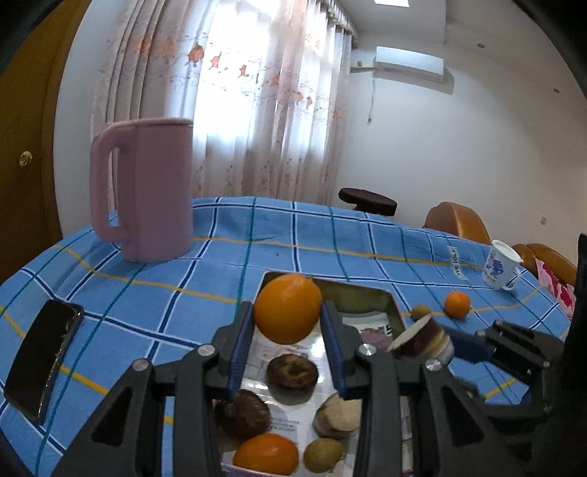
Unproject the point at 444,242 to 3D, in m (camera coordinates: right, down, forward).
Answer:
(0.373, -0.021, 0.439)

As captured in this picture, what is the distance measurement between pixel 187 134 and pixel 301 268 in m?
0.270

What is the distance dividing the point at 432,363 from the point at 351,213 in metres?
0.416

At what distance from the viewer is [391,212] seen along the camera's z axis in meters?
1.981

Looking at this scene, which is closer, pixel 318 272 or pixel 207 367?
pixel 207 367

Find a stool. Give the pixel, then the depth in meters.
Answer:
(368, 200), 1.970 meters

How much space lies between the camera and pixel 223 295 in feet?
0.856

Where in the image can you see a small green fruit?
(323, 455)

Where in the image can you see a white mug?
(501,264)

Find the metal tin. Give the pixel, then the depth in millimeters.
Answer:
(374,297), 243 millimeters

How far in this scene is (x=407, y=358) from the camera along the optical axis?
0.097m

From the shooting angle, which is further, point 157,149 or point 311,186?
point 311,186

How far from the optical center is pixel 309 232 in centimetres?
42.0

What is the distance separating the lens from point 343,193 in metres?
2.063

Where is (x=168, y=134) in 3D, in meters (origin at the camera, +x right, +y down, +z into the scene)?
(-0.161, -0.158, 0.244)

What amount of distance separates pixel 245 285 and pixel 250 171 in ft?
4.013

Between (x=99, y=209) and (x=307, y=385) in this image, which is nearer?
(x=307, y=385)

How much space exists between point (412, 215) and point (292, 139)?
5.342 ft

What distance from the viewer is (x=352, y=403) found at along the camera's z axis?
127 millimetres

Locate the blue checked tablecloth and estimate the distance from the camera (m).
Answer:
(154, 305), 0.218 m

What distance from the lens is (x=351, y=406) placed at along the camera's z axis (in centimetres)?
12.5

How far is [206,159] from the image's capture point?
1.083 m

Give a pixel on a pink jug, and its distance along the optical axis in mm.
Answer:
[147, 191], 259 mm
